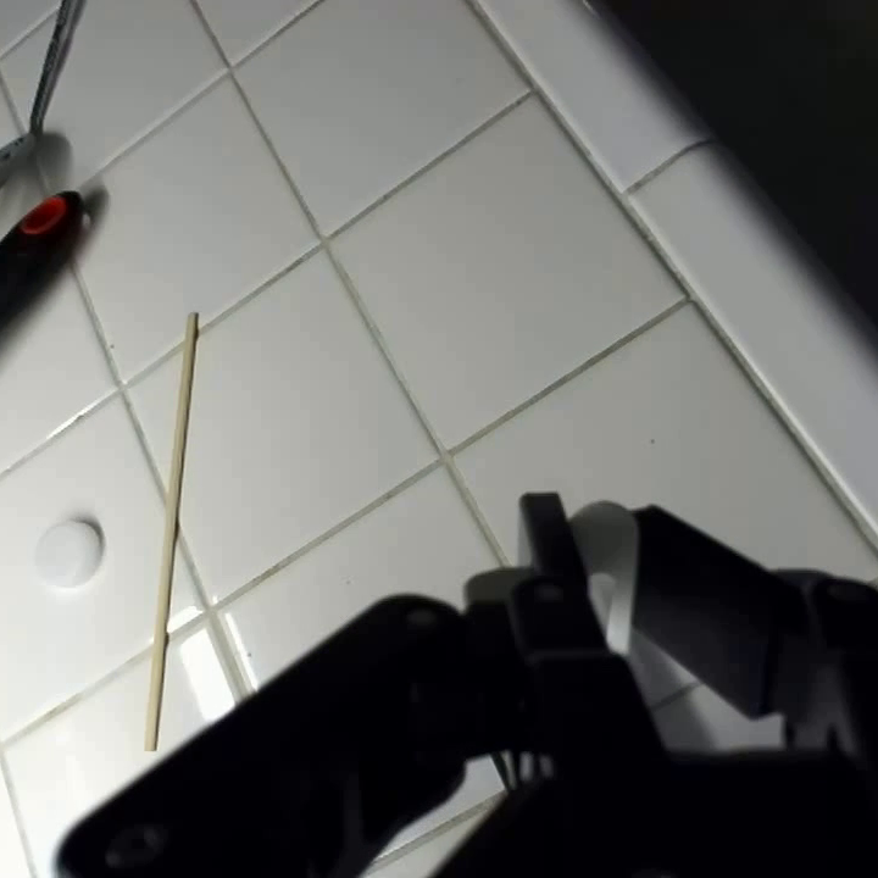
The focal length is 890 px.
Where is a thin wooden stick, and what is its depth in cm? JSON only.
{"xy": [172, 524], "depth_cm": 36.6}
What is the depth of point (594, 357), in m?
0.319
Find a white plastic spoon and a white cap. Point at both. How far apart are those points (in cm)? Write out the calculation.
White plastic spoon: pixel (611, 532), depth ≈ 14.9 cm
White cap: pixel (70, 553), depth ≈ 38.0 cm
Gap in the image plane ≈ 18.9 cm
Depth gap = 38.0 - 14.9 = 23.1 cm
Total distance = √(gap in the image plane² + depth gap²) = √(18.9² + 23.1²) = 29.8 cm
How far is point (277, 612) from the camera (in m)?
0.340
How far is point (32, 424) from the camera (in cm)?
40.9
